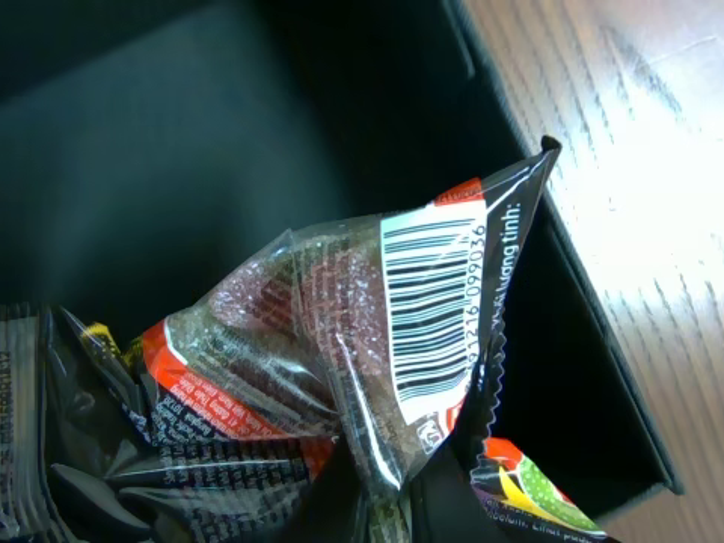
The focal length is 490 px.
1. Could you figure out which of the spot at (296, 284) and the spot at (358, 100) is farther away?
The more distant is the spot at (358, 100).
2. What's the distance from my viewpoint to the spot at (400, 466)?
Looks like 7.6 cm.
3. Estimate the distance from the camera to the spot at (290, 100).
18.6 cm from the camera.
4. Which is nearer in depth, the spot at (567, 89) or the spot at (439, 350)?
It's the spot at (439, 350).
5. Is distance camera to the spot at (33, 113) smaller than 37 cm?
Yes
